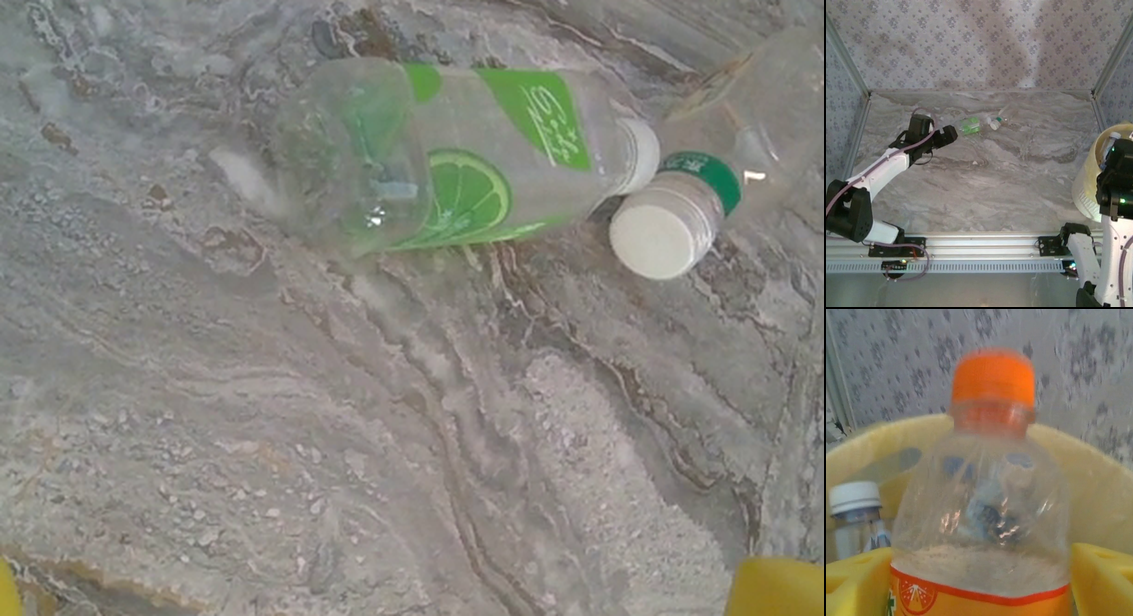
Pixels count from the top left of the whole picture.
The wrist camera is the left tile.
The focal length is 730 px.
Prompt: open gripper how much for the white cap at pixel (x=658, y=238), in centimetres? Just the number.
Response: 3.9

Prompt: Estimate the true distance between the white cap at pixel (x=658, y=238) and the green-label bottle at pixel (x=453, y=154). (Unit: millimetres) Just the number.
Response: 129

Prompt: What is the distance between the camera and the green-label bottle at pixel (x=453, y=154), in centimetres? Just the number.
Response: 22.3

